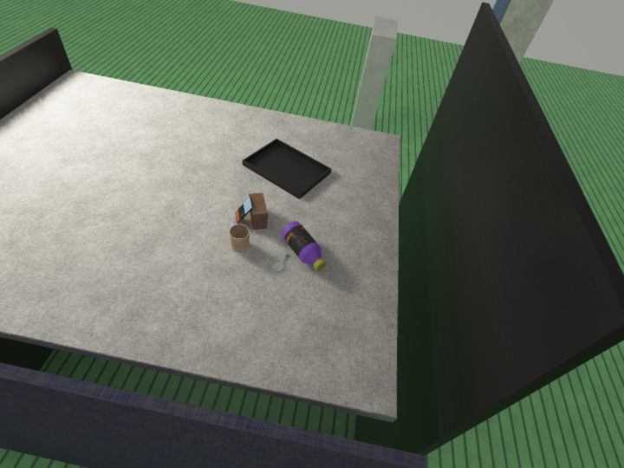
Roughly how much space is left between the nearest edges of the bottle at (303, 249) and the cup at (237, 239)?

81 millimetres

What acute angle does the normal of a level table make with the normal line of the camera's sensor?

42 deg

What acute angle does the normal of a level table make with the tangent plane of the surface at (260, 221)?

0 deg

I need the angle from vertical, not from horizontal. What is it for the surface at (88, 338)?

90 deg

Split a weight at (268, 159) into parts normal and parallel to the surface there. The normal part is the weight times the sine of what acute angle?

90 deg

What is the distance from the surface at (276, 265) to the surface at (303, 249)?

81 millimetres

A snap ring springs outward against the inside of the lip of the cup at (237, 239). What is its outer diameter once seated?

46 millimetres

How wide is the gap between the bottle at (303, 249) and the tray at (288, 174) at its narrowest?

132 millimetres

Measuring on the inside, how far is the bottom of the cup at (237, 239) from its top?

51 millimetres

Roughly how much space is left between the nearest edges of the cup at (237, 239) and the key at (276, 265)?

80 millimetres

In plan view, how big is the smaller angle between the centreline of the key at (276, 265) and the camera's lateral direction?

59 deg

